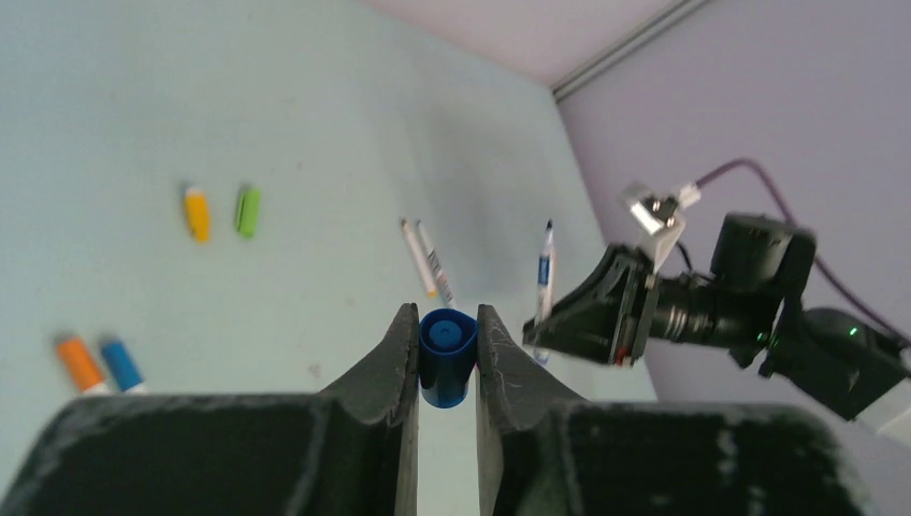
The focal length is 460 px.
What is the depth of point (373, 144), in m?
0.507
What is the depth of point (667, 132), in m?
0.803
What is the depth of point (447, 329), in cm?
12.3
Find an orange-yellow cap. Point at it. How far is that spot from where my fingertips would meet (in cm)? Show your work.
Where the fingertips would meet: at (451, 314), depth ≈ 14.9 cm
Orange-yellow cap: at (84, 370), depth ≈ 26.4 cm
Ahead = object depth − fingertip depth = 26.4 − 14.9 = 11.5 cm
Right of the fingertips ≈ -21.4 cm
Down from the fingertips ≈ 4.6 cm
Straight-line distance = √(ahead² + right² + down²) = √(11.5² + (-21.4)² + 4.6²) = 24.7 cm
